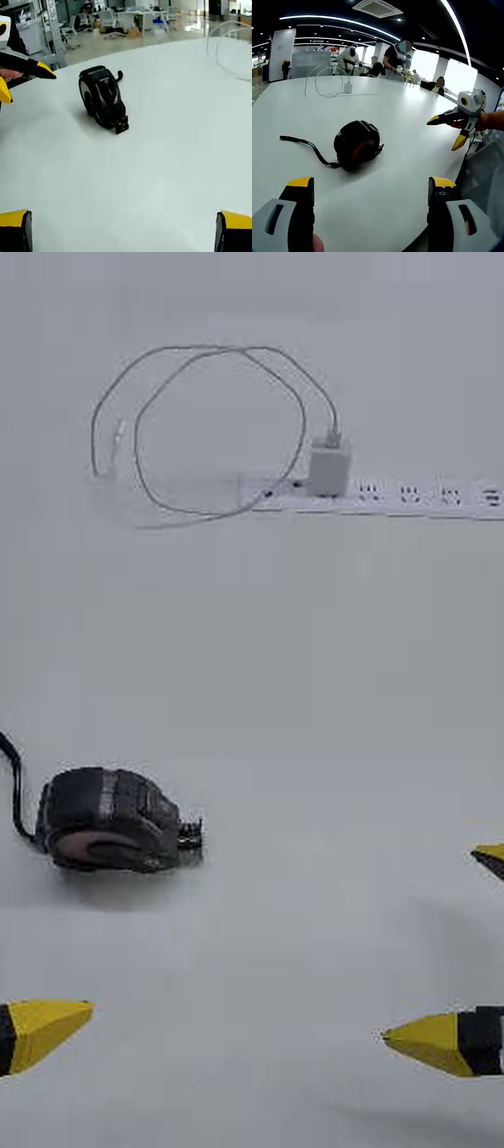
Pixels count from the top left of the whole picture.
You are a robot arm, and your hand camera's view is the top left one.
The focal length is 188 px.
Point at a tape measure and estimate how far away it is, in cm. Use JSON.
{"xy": [103, 96], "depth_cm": 27.3}
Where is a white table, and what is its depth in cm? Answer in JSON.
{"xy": [193, 160], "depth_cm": 21.7}
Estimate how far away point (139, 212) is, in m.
0.17
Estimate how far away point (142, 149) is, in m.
0.24
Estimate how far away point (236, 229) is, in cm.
7.6
